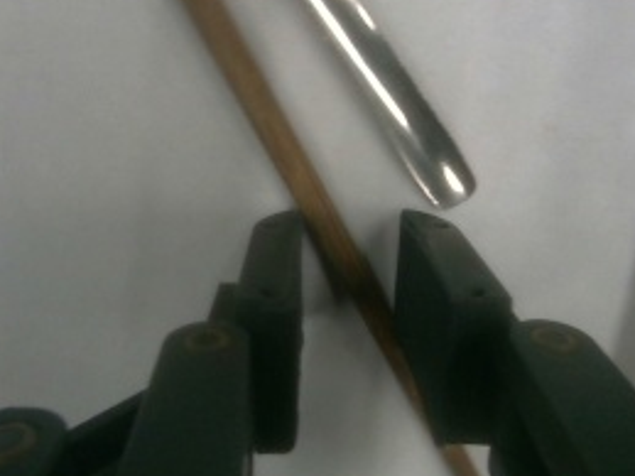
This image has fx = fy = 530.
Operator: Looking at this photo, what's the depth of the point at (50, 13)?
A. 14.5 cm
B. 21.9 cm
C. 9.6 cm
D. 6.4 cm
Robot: C. 9.6 cm
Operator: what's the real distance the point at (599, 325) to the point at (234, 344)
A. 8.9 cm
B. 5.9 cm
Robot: A. 8.9 cm
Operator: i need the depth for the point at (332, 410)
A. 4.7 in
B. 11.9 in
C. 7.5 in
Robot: A. 4.7 in
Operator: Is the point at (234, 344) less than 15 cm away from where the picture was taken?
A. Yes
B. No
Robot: A. Yes
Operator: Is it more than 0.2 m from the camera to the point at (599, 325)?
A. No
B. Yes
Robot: A. No
